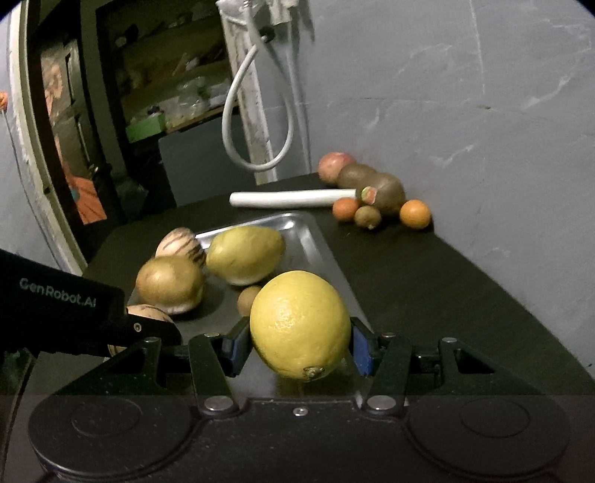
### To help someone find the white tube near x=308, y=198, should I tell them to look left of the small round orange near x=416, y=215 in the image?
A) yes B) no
A)

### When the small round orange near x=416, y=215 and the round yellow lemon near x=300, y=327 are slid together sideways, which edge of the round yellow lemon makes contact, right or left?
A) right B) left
A)

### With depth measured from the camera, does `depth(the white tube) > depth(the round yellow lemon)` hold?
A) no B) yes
B)

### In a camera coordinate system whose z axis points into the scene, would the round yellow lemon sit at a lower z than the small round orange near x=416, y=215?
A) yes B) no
A)

